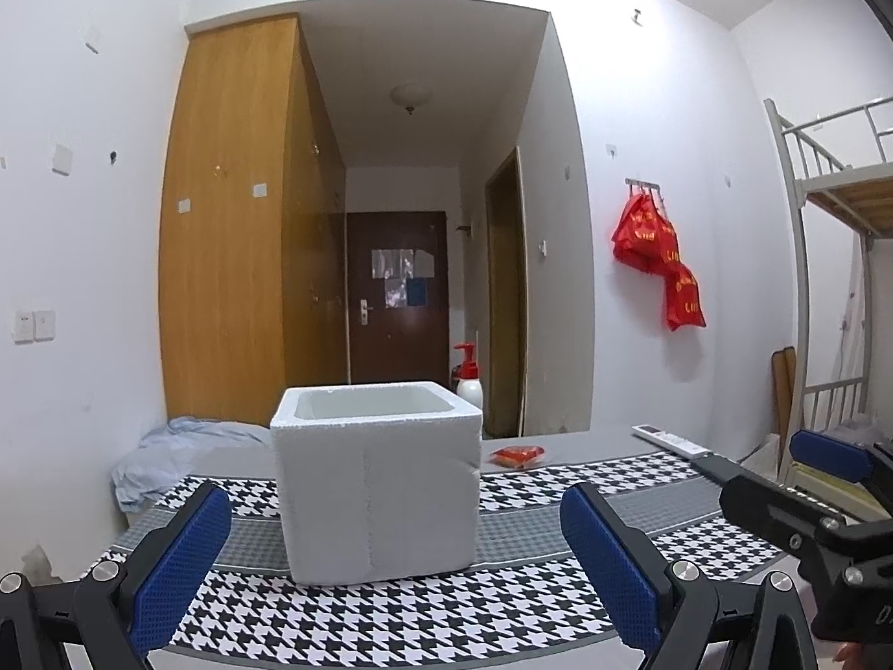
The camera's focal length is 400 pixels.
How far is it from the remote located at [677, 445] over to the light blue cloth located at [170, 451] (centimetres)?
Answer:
155.2cm or so.
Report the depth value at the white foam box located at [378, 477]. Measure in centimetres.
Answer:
The white foam box located at [378, 477] sits about 32.2cm away.
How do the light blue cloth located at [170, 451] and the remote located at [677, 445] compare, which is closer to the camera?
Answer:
The remote is the nearer one.
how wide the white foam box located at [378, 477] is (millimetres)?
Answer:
My estimate is 174mm.
